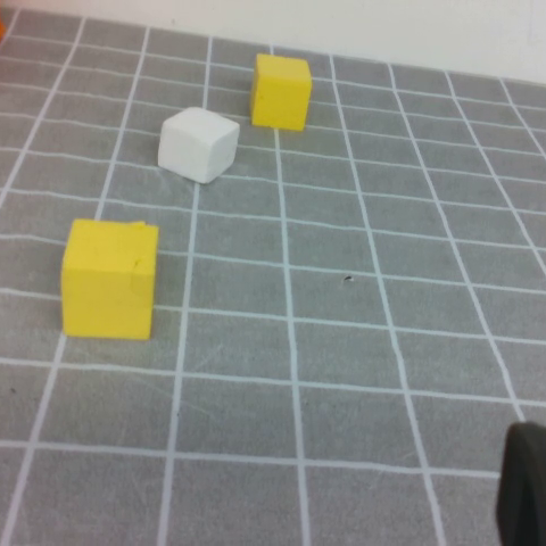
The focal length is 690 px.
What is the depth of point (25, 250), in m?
0.33
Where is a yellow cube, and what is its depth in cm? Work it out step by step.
Location: (110, 256)
Opposite edges: (105, 336), (112, 222)
Size in the image = √((112 − 105)² + (336 − 222)²) = 114 px
Real size ≈ 4.8 cm
Distance from the camera = focal length × real size ÷ size in the image = 690 × 4.8 ÷ 114 = 29.1 cm
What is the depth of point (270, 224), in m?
0.38
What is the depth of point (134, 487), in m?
0.24
